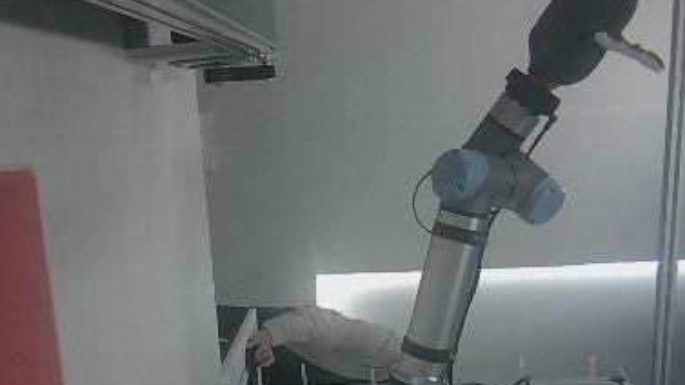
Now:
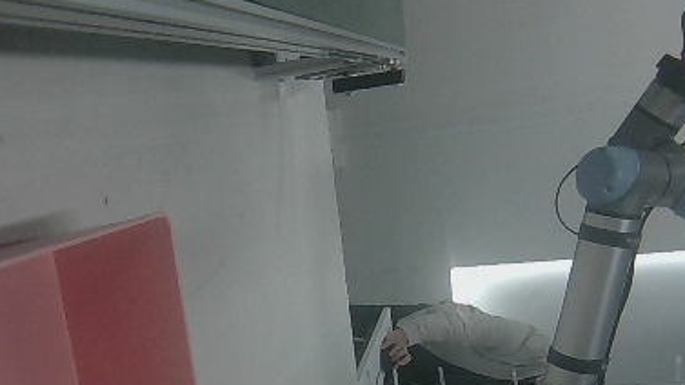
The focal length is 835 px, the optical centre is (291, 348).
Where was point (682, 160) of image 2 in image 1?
[526, 167]
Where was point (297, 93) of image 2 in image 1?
[168, 81]
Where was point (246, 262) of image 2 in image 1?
[112, 240]
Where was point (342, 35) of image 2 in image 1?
[214, 15]
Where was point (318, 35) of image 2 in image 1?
[191, 10]
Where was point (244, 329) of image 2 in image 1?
[108, 307]
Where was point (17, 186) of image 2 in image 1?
out of view
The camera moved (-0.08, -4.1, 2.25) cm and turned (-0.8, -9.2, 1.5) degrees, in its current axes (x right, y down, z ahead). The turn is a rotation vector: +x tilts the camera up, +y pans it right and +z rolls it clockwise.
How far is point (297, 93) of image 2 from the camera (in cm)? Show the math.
In image 1: (168, 81)
Lens distortion: small
Without the rotation = (168, 81) rotated by (0.8, 9.2, -1.5) degrees = (296, 73)
Parallax in y = 73 - 93 = -20 px
Pixels from centre = 73 - 348 = -275 px
Depth = (focal length · move down - pixels from centre · move ahead) / parallax = (835 · (-4.1) - (-275) · 2.25) / (-20) = (-3423.5 - (-618.75)) / (-20) = -2804.75 / (-20) = 140.2 cm
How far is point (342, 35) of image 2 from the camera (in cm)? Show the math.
In image 1: (214, 15)
Lens distortion: small
Without the rotation = (214, 15) rotated by (0.8, 9.2, -1.5) degrees = (339, 3)
Parallax in y = 3 - 35 = -32 px
Pixels from centre = 3 - 348 = -345 px
Depth = (focal length · move down - pixels from centre · move ahead) / parallax = (835 · (-4.1) - (-345) · 2.25) / (-32) = (-3423.5 - (-776.25)) / (-32) = -2647.25 / (-32) = 82.7 cm
